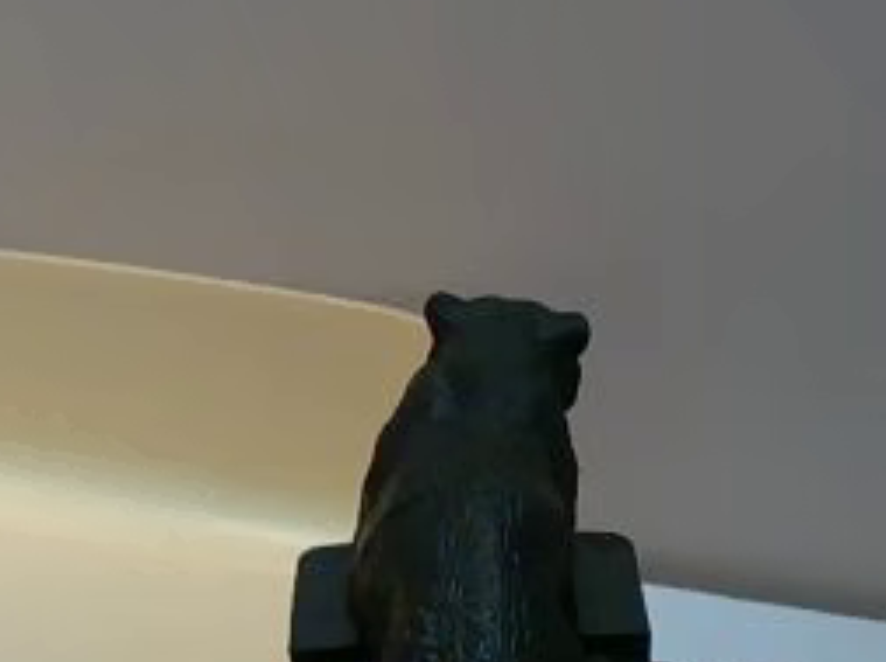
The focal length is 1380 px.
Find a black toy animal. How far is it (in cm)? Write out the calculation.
Position in the image: (474, 471)
Edges: (351, 585), (572, 583)
Size in the image = √((572 − 351)² + (585 − 583)²) = 221 px
Real size ≈ 2.5 cm
Distance = focal length × real size / size in the image = 1380 × 2.5 / 221 = 15.6 cm
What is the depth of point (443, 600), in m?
0.150
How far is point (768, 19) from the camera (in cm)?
32.4
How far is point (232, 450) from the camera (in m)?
0.418
